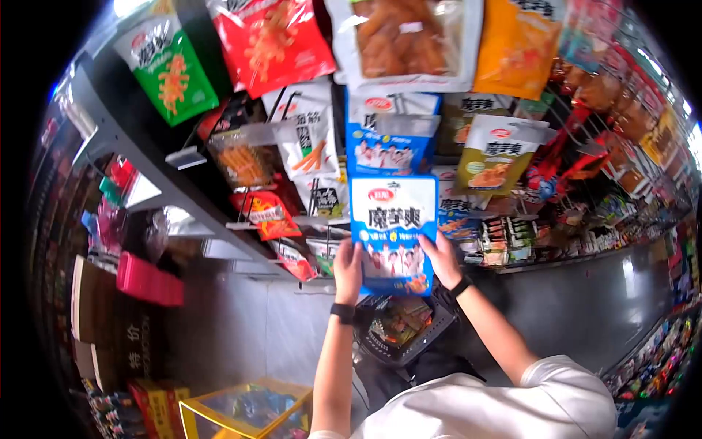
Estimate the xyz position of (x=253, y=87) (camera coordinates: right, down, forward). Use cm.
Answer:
(-18.9, -22.6, 26.6)

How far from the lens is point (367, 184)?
16.17 inches

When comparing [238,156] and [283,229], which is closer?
[238,156]

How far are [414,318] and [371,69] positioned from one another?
1.23m

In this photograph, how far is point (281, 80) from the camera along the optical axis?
0.869 feet

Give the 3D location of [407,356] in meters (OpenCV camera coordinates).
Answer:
(0.164, 0.603, 0.943)

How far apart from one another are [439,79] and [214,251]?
1.34 metres

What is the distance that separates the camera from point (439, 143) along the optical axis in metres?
0.59

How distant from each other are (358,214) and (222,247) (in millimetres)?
1073

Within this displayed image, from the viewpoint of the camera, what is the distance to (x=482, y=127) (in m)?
0.33

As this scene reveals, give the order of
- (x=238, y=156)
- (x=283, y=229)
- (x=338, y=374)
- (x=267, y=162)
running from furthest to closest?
(x=283, y=229), (x=267, y=162), (x=238, y=156), (x=338, y=374)

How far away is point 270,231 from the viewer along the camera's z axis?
0.77 meters

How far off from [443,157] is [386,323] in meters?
0.96

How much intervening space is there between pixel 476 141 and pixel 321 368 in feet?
1.63

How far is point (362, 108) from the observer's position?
1.236 feet

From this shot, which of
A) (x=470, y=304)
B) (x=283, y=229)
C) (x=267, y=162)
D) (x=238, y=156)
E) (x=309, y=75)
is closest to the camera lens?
(x=309, y=75)

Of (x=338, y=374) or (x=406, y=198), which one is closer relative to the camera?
(x=338, y=374)

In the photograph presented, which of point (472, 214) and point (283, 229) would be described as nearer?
point (472, 214)

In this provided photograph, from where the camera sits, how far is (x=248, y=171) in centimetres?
46.9

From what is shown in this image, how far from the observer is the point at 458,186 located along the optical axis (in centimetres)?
49.8

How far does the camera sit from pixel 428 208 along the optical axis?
1.383 feet

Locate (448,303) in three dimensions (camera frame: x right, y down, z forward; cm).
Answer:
(15.4, 14.8, 42.4)

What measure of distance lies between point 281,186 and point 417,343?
3.129 ft
